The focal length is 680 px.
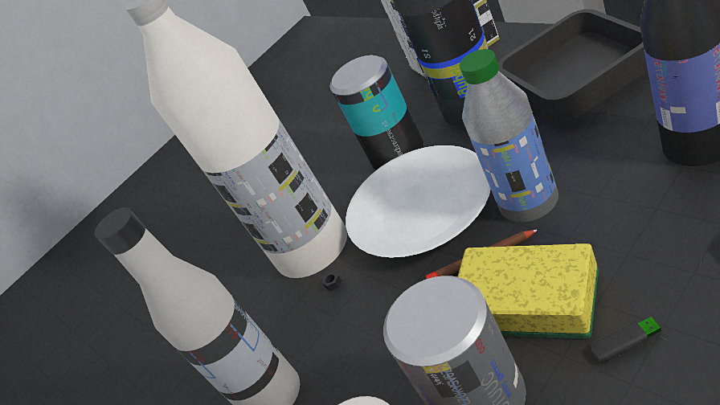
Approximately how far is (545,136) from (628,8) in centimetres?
168.0

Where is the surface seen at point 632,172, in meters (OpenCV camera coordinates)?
(0.251, -0.028, 0.629)

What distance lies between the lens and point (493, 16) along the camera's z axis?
247.4cm

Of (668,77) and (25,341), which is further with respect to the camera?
(25,341)

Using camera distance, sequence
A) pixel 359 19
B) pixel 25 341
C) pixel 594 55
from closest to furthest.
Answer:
pixel 594 55, pixel 25 341, pixel 359 19

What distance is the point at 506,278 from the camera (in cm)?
55.8

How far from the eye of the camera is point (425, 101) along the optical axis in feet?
2.804

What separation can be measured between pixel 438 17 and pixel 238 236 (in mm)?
343

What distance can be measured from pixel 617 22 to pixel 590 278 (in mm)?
351

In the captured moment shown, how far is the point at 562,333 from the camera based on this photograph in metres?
0.533

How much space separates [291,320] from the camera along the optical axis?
0.677 metres

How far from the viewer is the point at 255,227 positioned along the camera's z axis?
674 millimetres

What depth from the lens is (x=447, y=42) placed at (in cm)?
71.1

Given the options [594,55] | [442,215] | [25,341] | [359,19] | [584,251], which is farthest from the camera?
[359,19]

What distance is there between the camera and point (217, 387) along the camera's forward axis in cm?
57.0

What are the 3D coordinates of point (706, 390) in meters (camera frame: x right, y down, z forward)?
(0.235, 0.127, 0.463)

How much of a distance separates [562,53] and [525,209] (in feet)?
0.866

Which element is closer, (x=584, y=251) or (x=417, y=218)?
(x=584, y=251)

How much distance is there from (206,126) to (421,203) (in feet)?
0.794

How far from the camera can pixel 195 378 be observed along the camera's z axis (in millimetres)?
675

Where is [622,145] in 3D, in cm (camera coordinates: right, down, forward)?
(25.3, -5.5, 65.9)

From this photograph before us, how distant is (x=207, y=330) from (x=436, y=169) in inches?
12.62
